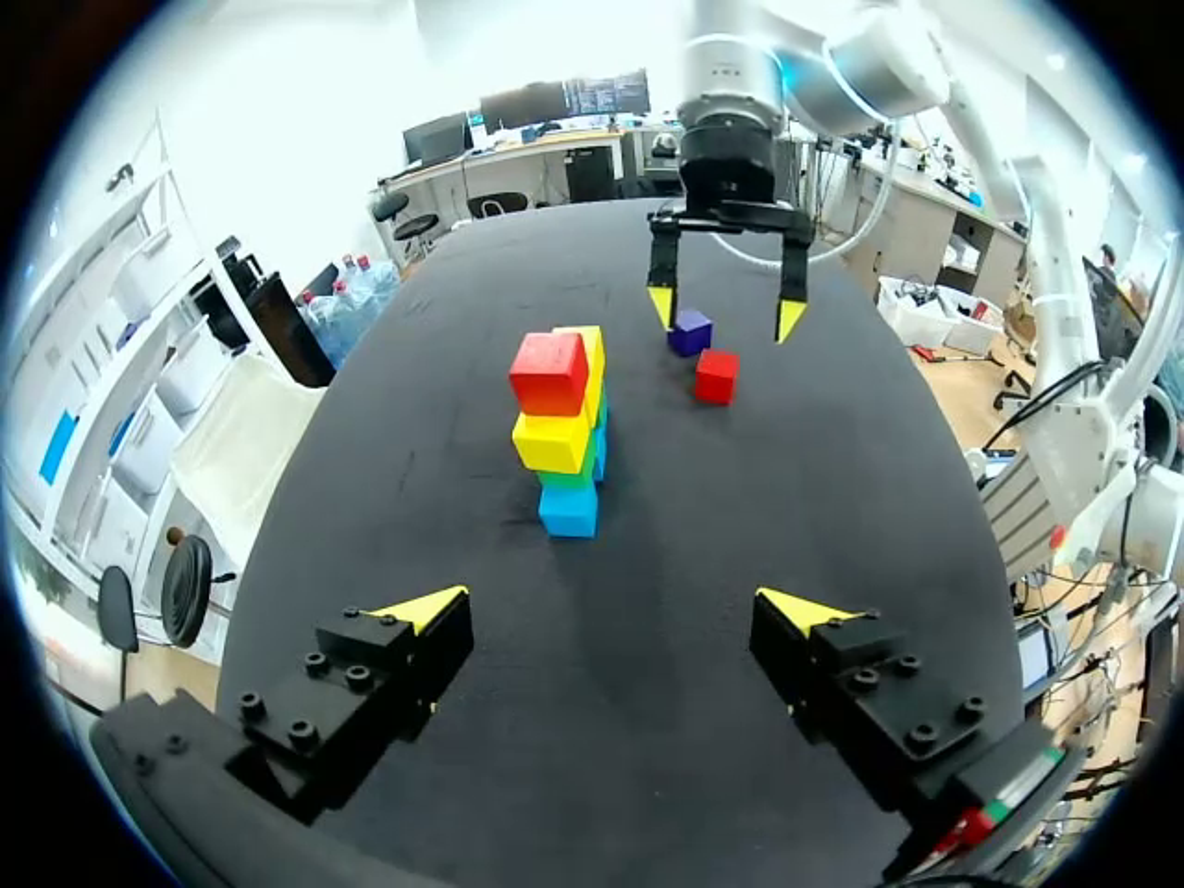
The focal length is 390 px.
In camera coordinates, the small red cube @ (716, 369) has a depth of 29 centimeters.
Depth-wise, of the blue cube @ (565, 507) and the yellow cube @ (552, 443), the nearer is the yellow cube.
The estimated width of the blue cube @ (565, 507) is 3 centimeters.
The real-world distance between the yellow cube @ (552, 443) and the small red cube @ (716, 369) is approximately 16 centimeters.
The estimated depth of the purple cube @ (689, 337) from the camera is 33 centimeters.
